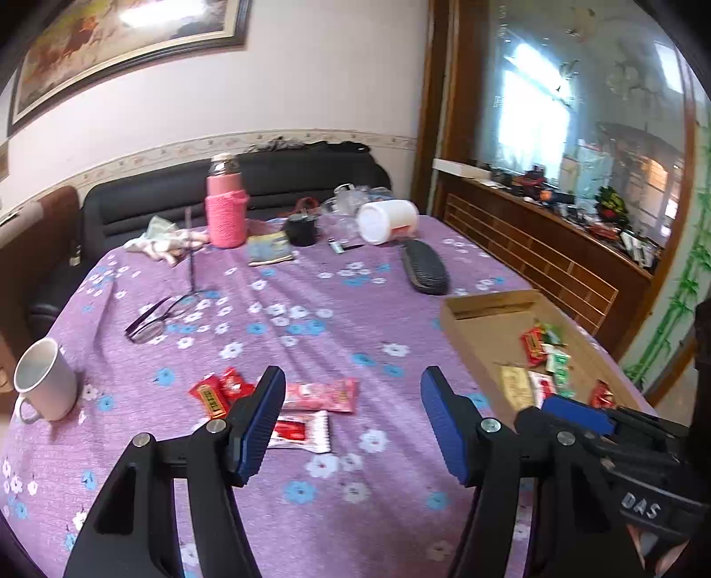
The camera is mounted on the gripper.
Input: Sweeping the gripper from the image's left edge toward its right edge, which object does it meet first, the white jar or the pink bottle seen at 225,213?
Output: the pink bottle
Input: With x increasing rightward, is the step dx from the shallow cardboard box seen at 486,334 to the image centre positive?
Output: no
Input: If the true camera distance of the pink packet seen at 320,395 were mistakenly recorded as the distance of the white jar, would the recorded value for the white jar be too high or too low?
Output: too low
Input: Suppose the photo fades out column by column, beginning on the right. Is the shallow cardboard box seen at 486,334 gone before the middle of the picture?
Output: yes
